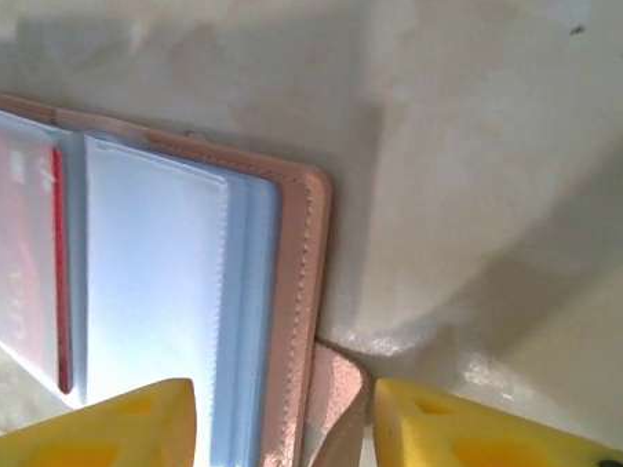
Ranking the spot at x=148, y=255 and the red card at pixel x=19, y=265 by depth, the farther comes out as the red card at pixel x=19, y=265.
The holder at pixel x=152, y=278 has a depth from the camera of 14.5 cm.
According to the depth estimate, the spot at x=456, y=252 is 10.7 cm from the camera.
